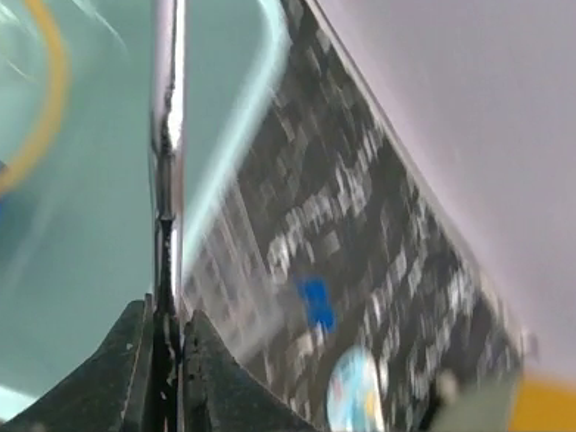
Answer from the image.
Prompt: In this image, which is closer: pixel (506, 246) or pixel (265, 341)? Tell me briefly.
Response: Pixel (265, 341) is closer to the camera.

Prompt: Please tell me the depth of pixel (511, 123) as seen from the camera. Round it. Tell me briefly.
Response: Its depth is about 60 cm.

Prompt: pixel (224, 323) further than 20 cm from cam
Yes or no?
Response: Yes.

Prompt: How much distance separates the camera from pixel (429, 145)? Round it. Tell me briefly.
Response: Looks like 66 cm.

